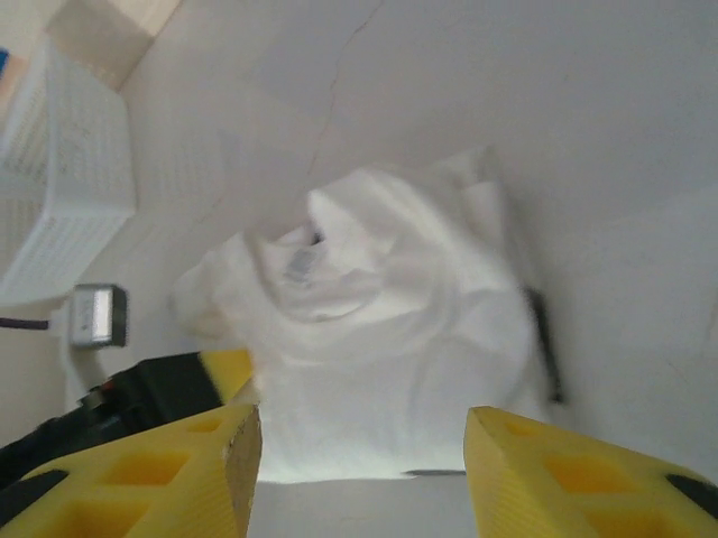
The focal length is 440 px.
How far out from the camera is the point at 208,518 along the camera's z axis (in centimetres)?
6.6

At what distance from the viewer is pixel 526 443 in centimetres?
7.4

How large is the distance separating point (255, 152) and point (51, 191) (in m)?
0.23

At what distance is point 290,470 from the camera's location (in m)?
0.26

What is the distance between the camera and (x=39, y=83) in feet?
1.89

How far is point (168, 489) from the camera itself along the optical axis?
61mm

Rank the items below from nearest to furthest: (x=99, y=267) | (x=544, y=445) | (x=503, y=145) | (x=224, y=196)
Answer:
(x=544, y=445) → (x=503, y=145) → (x=224, y=196) → (x=99, y=267)

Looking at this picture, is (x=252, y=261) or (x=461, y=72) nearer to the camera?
(x=461, y=72)

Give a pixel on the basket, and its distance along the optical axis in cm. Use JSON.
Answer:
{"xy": [56, 191], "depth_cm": 44.9}

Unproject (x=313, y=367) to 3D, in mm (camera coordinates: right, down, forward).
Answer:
(-25, 56, 251)

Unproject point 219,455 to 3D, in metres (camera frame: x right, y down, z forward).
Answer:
(-0.022, 0.030, 0.071)

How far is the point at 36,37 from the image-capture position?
1.765ft

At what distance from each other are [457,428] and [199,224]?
33.9 cm

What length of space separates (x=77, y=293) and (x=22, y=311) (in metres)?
0.55

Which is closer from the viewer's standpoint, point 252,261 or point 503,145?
point 503,145

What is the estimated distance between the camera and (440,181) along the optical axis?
8.36 inches

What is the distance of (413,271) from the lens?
0.696 feet

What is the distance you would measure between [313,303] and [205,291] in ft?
0.41

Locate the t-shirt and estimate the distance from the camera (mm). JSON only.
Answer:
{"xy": [381, 336], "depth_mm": 226}
